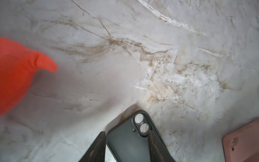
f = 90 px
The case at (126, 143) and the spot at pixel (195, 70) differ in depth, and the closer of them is the case at (126, 143).
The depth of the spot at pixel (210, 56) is twenty centimetres.
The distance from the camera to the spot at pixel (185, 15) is nineteen centimetres.
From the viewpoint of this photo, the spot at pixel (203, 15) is twenty centimetres away.
